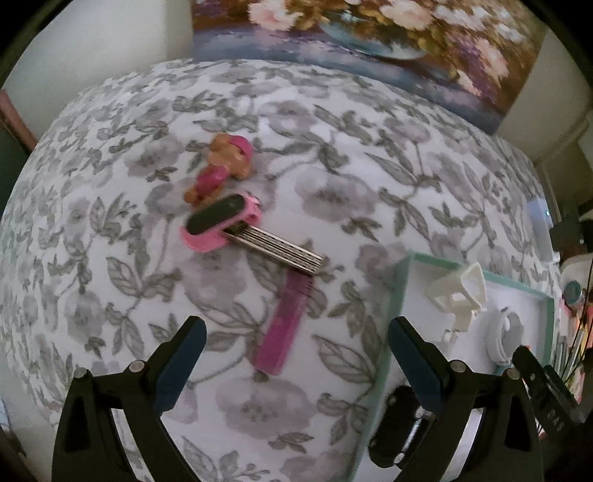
Prompt: How far is the magenta comb @ (284, 326) from me, looking through this camera? Answer in a sentence.
Response: It's about 16.6 centimetres away.

Prompt: Let me know the depth of the black screen @ (217, 219). Answer in a sentence.
Response: It's 14.5 centimetres away.

Prompt: The patterned metal bar @ (276, 250) is how far from the camera? Answer in a sentence.
Response: The camera is 16.9 centimetres from the patterned metal bar @ (276, 250).

Prompt: Along the viewing direction, how far away is the black toy car @ (397, 426)? Tell me briefly.
Response: 12.8 centimetres.

